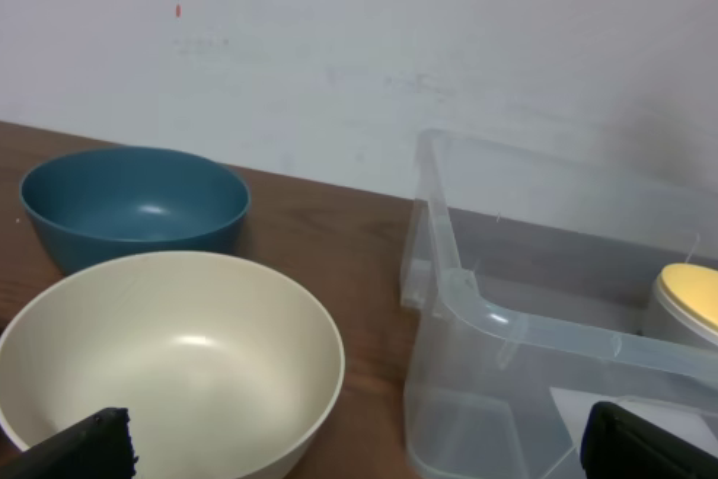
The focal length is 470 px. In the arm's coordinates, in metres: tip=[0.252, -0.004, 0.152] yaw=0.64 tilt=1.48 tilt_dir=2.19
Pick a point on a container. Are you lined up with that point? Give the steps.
Container: at (491, 312)
Going straight down, the gripper lands: below the image
Gap right in the image ≈ 0.068 m
Gap up in the image ≈ 0.094 m
Image right, in the arm's axes = (cos(yaw), sin(yaw)) = (cos(0.64), sin(0.64)) = (0.802, 0.597)
Image up, in the arm's axes = (-sin(yaw), cos(yaw)) = (-0.597, 0.802)
Move = gap right × image right + gap up × image up = 0.068 × (0.802, 0.597) + 0.094 × (-0.597, 0.802) = (-0.002, 0.116) m
New position = tip + move = (0.252, -0.004) + (-0.002, 0.116) = (0.250, 0.112) m
Distance to move = √((-0.002)² + 0.116²) = 0.116 m
Lined up (within 0.02 m)? 0.116 ≥ 0.02, so no
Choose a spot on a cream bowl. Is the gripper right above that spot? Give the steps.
Cream bowl: at (172, 370)
Going straight down, the gripper lands: below the image
Gap right in the image ≈ -0.080 m
Gap up in the image ≈ 0.158 m
Image right, in the arm's axes = (cos(yaw), sin(yaw)) = (cos(0.64), sin(0.64)) = (0.802, 0.597)
Image up, in the arm's axes = (-sin(yaw), cos(yaw)) = (-0.597, 0.802)
Move = gap right × image right + gap up × image up = -0.080 × (0.802, 0.597) + 0.158 × (-0.597, 0.802) = (-0.158, 0.079) m
New position = tip + move = (0.252, -0.004) + (-0.158, 0.079) = (0.094, 0.075) m
Distance to move = √((-0.158)² + 0.079²) = 0.177 m
Lined up (within 0.02 m)? 0.177 ≥ 0.02, so no
